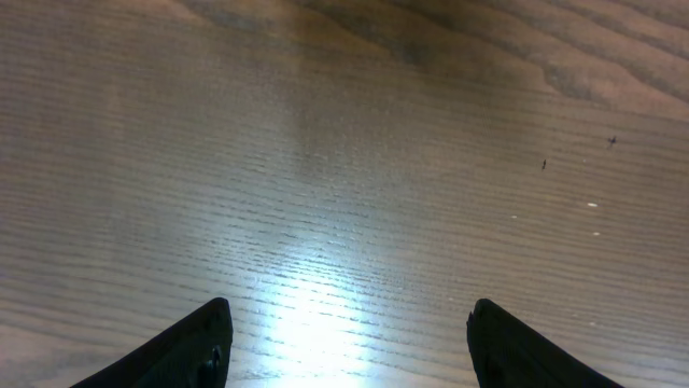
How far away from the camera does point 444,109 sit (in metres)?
0.177

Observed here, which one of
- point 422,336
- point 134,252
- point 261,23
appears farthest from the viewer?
point 422,336

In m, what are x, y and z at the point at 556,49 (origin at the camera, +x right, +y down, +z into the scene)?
(0.104, -0.072, 0.172)

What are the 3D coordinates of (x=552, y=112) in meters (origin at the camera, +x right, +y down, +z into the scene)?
(0.106, -0.042, 0.180)

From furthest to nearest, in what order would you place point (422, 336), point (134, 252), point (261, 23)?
point (422, 336) > point (134, 252) > point (261, 23)

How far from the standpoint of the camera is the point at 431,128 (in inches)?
7.04

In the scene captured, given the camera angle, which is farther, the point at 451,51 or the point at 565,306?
the point at 565,306

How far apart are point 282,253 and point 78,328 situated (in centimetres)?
12.4

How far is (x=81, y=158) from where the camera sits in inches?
6.82

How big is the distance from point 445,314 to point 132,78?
20.7 cm

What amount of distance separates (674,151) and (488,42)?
4.78 inches

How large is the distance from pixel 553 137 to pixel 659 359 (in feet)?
0.546

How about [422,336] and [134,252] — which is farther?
[422,336]

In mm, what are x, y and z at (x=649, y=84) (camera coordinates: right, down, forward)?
(156, -57, 179)

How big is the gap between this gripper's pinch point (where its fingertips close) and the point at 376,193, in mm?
98

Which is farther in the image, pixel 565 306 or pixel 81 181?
pixel 565 306

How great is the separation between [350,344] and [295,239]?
73 millimetres

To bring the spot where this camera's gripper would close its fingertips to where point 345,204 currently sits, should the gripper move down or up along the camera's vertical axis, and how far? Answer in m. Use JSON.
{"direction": "up", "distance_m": 0.029}

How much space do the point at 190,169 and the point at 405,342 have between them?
156 millimetres

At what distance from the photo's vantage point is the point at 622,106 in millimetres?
181

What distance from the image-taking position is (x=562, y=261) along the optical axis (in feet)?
0.658

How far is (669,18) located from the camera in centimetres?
17.2

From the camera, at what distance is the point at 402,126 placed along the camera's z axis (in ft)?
0.583

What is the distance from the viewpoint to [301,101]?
0.172 metres

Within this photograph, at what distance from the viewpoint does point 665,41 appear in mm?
174

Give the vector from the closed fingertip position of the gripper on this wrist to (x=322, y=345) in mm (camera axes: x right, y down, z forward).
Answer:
(-14, 55, 110)

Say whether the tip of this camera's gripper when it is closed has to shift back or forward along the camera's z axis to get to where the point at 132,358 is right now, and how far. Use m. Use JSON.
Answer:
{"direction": "back", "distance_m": 0.033}
